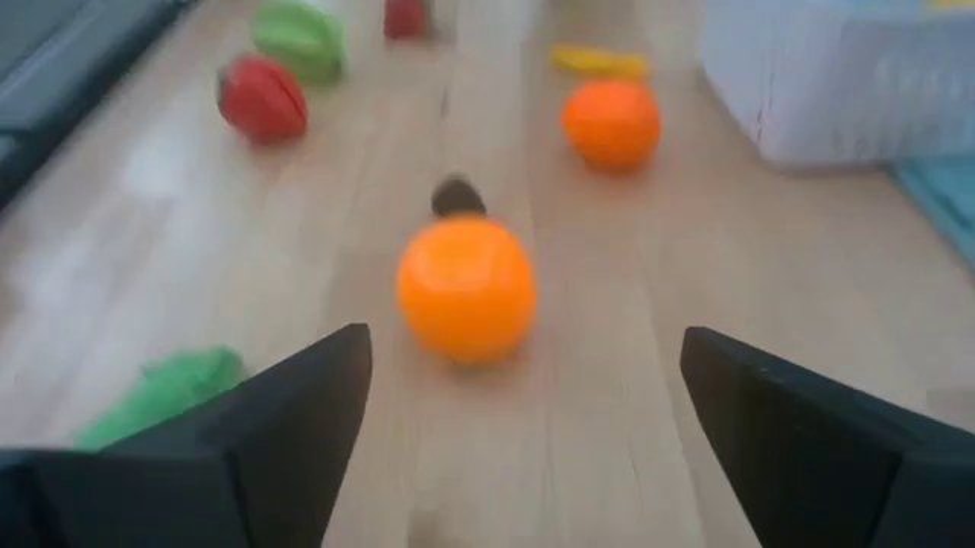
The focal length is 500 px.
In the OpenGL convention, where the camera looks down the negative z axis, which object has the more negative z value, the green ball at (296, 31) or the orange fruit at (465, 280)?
the green ball
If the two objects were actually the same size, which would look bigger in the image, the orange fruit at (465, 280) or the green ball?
the orange fruit
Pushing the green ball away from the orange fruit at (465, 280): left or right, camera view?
left
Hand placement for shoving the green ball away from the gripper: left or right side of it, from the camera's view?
right
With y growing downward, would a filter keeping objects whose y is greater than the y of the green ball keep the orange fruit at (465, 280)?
yes
